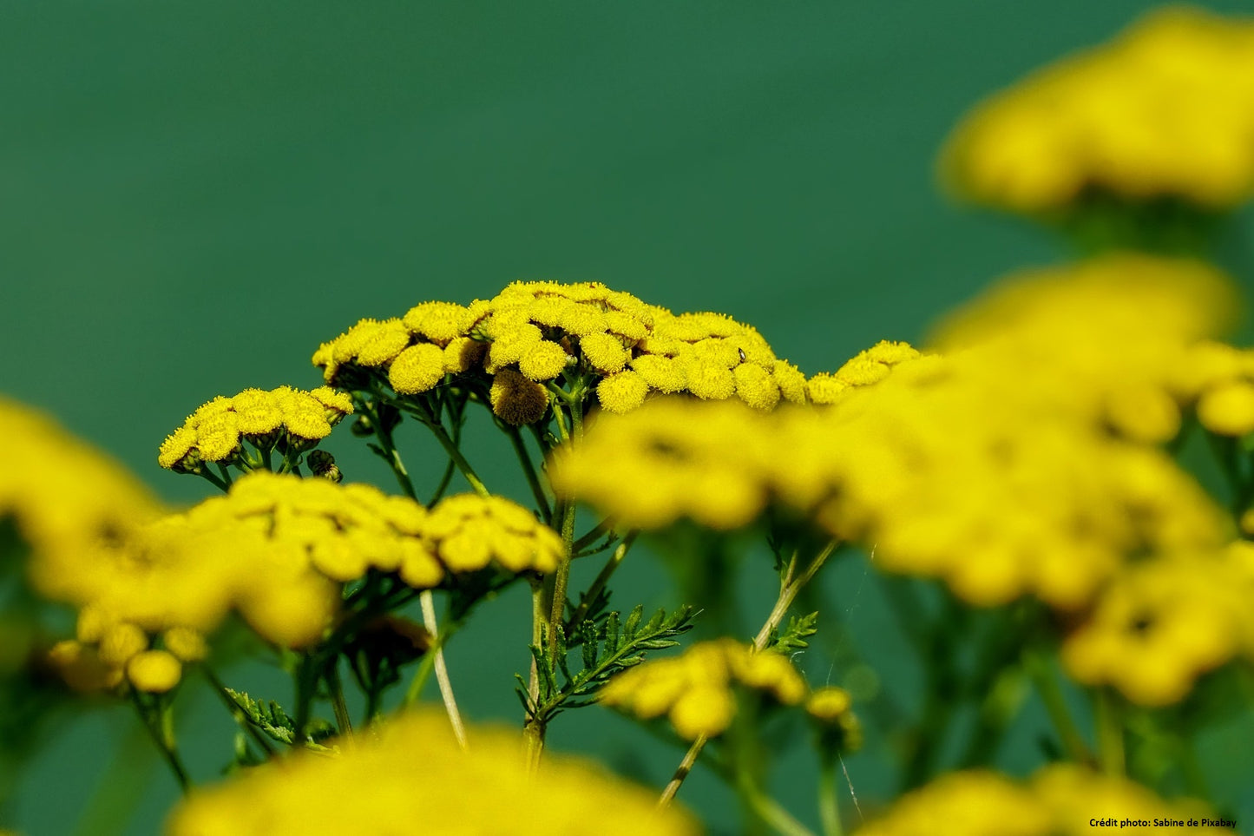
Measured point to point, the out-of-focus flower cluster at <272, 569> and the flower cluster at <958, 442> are 11.2 centimeters apart.
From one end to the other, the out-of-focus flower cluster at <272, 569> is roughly 8.0 centimeters.
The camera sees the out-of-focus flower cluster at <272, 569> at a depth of 36.0 centimeters.
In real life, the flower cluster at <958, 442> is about 9.0 centimeters long.
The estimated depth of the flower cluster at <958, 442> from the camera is 32.6 centimeters.
